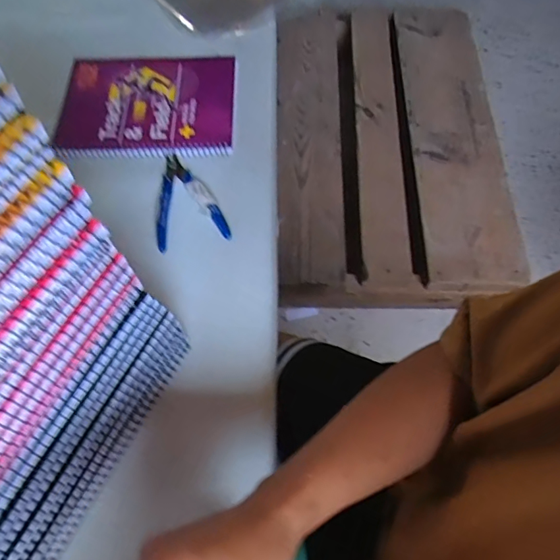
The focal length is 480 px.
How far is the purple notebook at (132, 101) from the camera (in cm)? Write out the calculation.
Edge pixels: (60, 110), (233, 107)
Actual size across the view ≈ 19.8 cm
Apparent size = √((233 - 60)² + (110 - 107)²) = 173 px
Depth = focal length × actual size / apparent size = 480 × 19.8 / 173 = 54.9 cm
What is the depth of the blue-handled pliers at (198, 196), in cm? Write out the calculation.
Edge pixels: (165, 157), (165, 250)
Actual size across the view ≈ 9.4 cm
Apparent size = 250 - 157 = 93 px
Depth = focal length × actual size / apparent size = 480 × 9.4 / 93 = 48.5 cm
